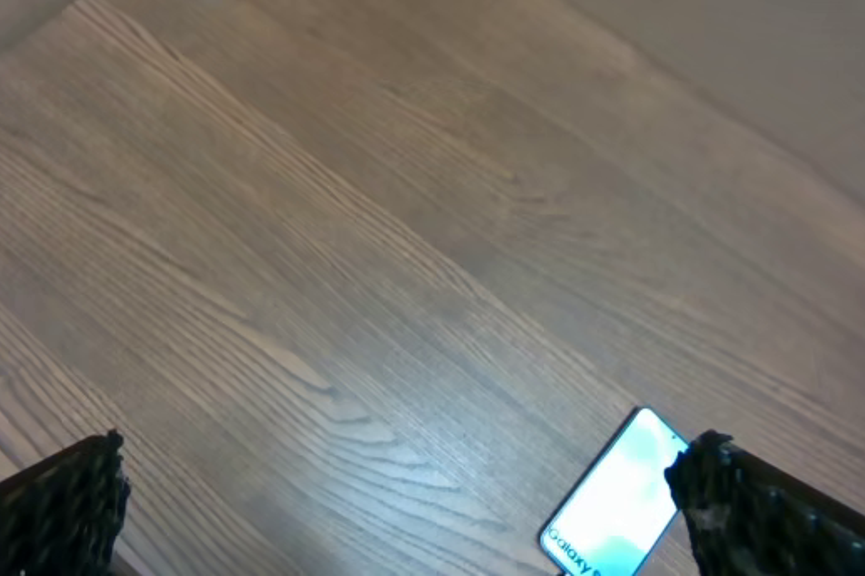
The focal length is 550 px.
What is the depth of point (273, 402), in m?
0.450
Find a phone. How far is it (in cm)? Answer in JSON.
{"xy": [601, 534], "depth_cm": 44.8}
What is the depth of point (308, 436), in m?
0.445
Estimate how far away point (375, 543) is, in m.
0.425
